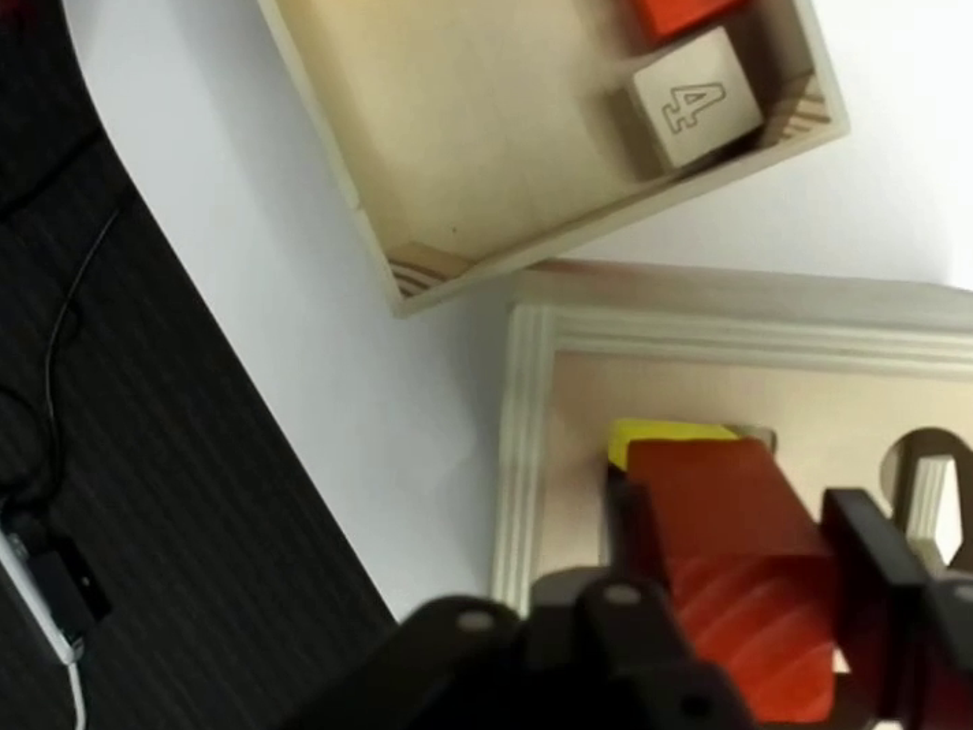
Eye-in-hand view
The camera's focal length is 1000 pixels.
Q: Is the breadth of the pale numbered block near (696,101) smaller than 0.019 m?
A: No.
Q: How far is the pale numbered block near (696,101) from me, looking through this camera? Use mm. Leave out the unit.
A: 290
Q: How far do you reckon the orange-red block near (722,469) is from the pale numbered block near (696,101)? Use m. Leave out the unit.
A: 0.145
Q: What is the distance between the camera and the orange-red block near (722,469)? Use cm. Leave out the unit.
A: 18.8
